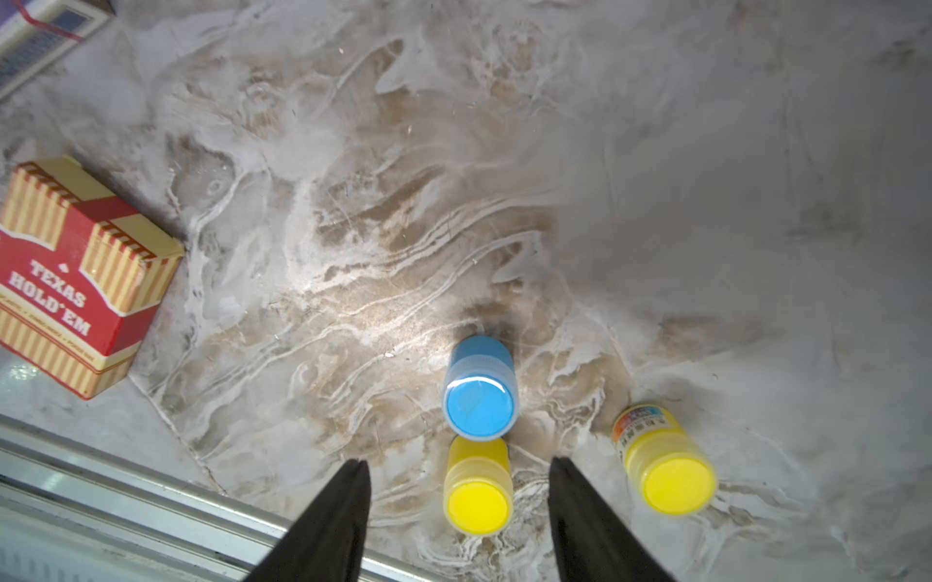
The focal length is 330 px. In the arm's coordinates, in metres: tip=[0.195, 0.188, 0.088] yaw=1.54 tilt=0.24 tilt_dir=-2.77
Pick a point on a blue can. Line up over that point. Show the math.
Blue can: pixel (479, 403)
Where the gripper would land: (471, 390)
Offset right in the image: about 0.003 m
Offset up in the image: about -0.006 m
Image right, in the arm's axes = (cos(yaw), sin(yaw)) = (cos(1.54), sin(1.54)) = (0.031, 1.000)
Image up, in the arm's axes = (-sin(yaw), cos(yaw)) = (-1.000, 0.031)
Move = offset right * image right + offset up * image up = 0.003 * (0.031, 1.000) + (-0.006) * (-1.000, 0.031) = (0.006, 0.003) m
Goal = tip + move = (0.195, 0.188) + (0.006, 0.003) = (0.201, 0.191) m
Distance to move = sqrt(0.006^2 + 0.003^2) = 0.007 m
Lined up before moving (within 0.02 m)? 0.007 < 0.02, so yes
